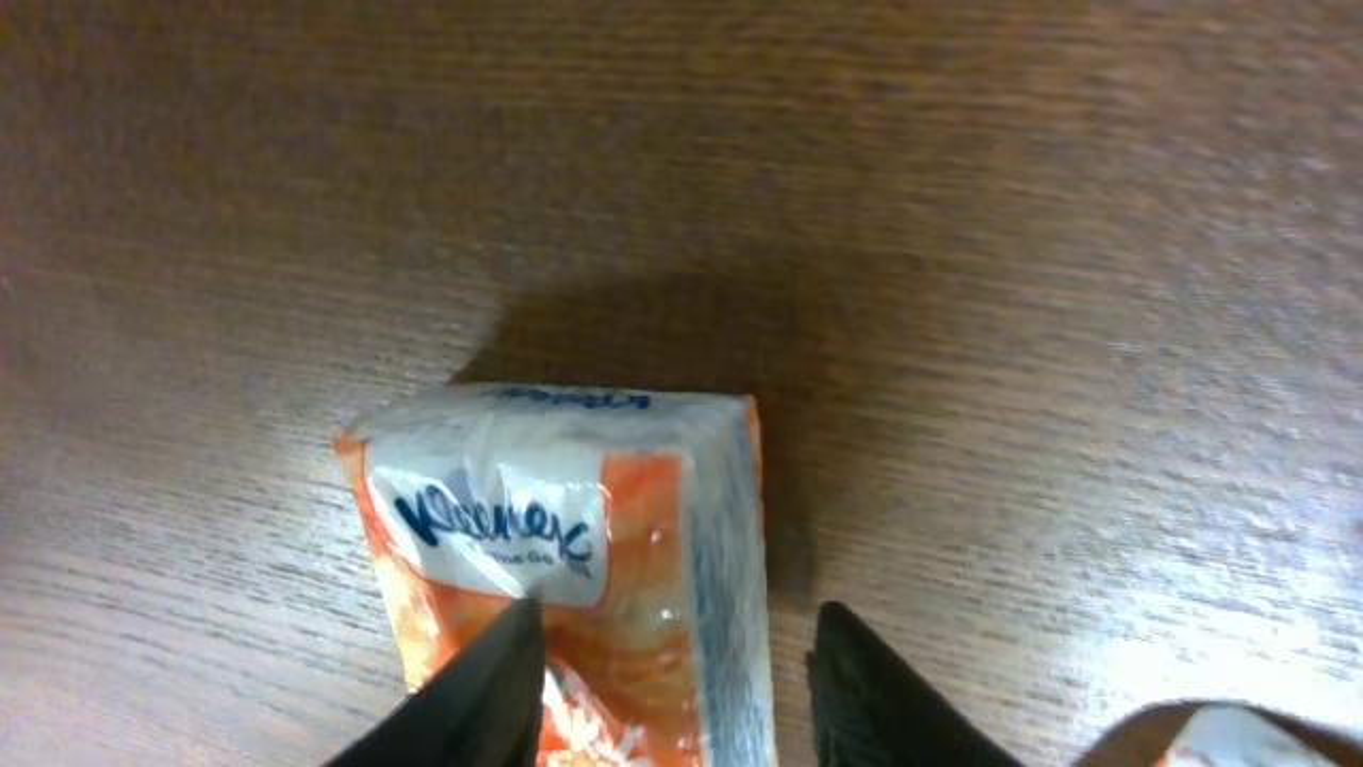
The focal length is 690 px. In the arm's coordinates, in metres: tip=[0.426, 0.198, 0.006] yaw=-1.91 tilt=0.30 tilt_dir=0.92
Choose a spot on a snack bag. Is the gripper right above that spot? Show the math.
Snack bag: pixel (556, 493)
Going straight down, the gripper lands at: (673, 635)
Offset right in the picture ≈ -0.011 m
Offset up in the picture ≈ 0.027 m
Picture right, in the arm's axes = (cos(yaw), sin(yaw)) = (cos(-1.91), sin(-1.91)) = (-0.333, -0.943)
Picture up, in the arm's axes = (-sin(yaw), cos(yaw)) = (0.943, -0.333)
Move = offset right × picture right + offset up × picture up = -0.011 × (-0.333, -0.943) + 0.027 × (0.943, -0.333) = (0.029, 0.001) m
Goal = tip + move = (0.426, 0.198) + (0.029, 0.001) = (0.455, 0.199) m
Distance to move = √(0.029² + 0.001²) = 0.029 m
Lined up (within 0.02 m)? 0.029 ≥ 0.02, so no
